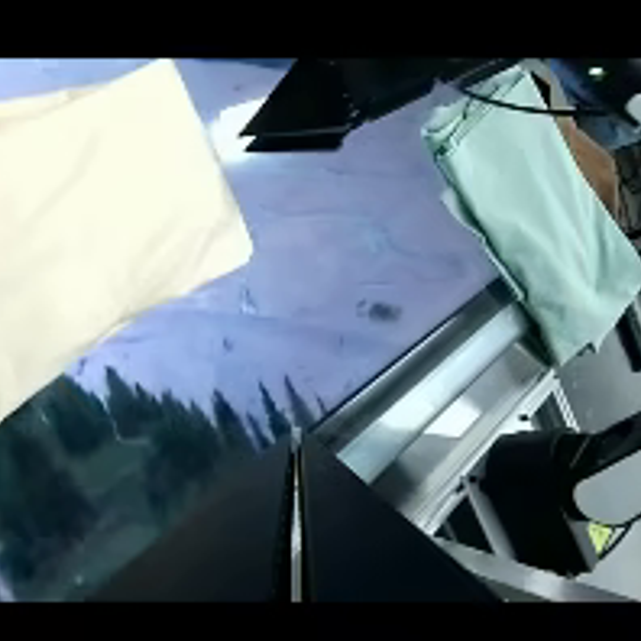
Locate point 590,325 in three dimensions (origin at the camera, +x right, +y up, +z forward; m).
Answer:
(0.327, -0.006, 0.954)

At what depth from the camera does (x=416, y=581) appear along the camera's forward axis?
11.5cm

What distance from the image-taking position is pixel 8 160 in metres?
0.484

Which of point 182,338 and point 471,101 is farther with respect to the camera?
point 471,101

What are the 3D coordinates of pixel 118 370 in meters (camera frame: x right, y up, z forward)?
(-0.140, -0.035, 0.534)

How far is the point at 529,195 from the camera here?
0.896m

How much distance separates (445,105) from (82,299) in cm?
54.3

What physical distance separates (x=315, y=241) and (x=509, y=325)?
0.315 meters

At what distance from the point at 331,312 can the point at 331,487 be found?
55.9 cm

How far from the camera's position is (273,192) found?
67.4 cm

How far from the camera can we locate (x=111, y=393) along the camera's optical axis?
0.528 meters

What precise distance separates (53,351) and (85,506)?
104 millimetres

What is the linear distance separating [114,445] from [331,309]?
252mm

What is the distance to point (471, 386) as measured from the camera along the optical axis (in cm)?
82.9

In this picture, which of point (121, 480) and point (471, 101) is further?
point (471, 101)

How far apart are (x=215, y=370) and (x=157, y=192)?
0.141 m

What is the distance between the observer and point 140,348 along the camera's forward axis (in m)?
0.550

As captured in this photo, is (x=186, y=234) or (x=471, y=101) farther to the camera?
(x=471, y=101)

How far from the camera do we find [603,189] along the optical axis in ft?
3.293

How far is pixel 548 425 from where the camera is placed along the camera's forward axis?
90.1 centimetres

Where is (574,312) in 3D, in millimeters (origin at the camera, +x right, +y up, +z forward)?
(302, 9, 936)
